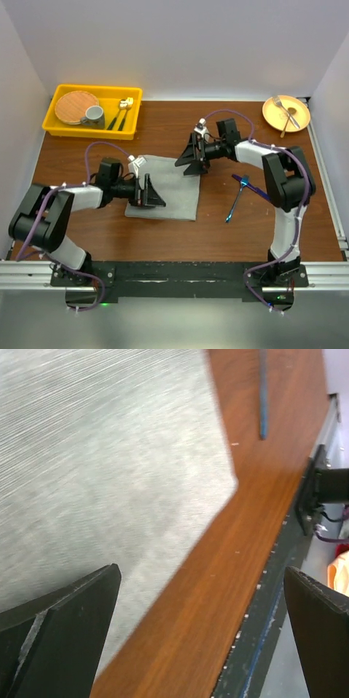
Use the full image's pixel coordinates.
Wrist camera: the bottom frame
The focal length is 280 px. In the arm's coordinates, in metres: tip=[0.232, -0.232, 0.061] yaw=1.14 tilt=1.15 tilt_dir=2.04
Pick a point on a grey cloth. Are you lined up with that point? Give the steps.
Grey cloth: at (88, 458)
Where the gripper would land if it went straight down: (134, 562)
Error right in the picture ≈ -0.032 m
Error up in the picture ≈ 0.059 m
Picture right, in the arm's axes = (cos(yaw), sin(yaw)) = (cos(1.14), sin(1.14)) = (0.418, 0.909)
Picture up, in the arm's axes = (-sin(yaw), cos(yaw)) = (-0.909, 0.418)
Move = error right × picture right + error up × picture up = -0.032 × (0.418, 0.909) + 0.059 × (-0.909, 0.418) = (-0.067, -0.004) m
Target = tip + move = (0.232, -0.232) + (-0.067, -0.004) = (0.165, -0.236) m
Distance to move = √((-0.067)² + (-0.004)²) = 0.067 m
Lined up (within 0.02 m)? 0.067 ≥ 0.02, so no
